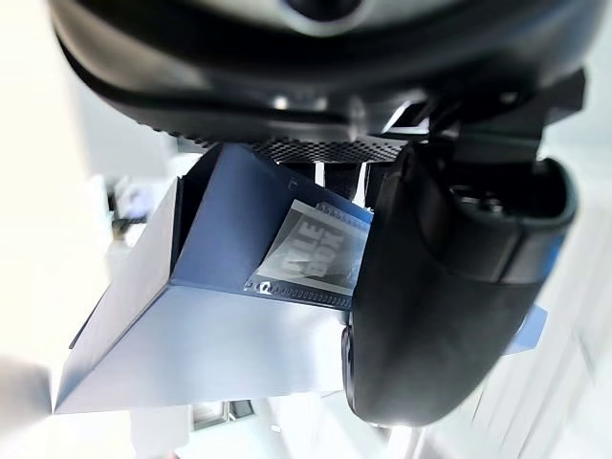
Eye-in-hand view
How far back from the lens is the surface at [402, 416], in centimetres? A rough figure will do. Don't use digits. seven centimetres
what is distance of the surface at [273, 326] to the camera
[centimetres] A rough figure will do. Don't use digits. nine centimetres
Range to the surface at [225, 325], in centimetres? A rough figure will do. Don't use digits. eight centimetres
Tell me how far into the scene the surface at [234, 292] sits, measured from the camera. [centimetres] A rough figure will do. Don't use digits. seven centimetres
